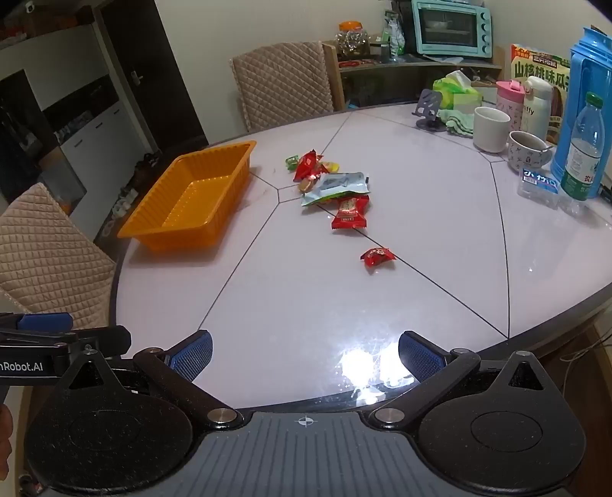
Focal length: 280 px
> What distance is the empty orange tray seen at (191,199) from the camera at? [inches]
22.9
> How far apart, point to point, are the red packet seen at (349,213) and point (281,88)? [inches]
42.3
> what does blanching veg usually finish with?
A dip in ice water
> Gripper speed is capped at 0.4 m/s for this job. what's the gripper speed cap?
It's capped at 0.4 m/s.
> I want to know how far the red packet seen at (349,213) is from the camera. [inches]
16.0
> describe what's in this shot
A gripper faces a glossy white table holding an orange plastic tray, some small wrapped snacks, and cups and bottles toward the right, with chairs and a shelf behind.
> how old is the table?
Can't tell the table's age from a photo.
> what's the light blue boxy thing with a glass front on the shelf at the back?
It looks like a countertop oven.
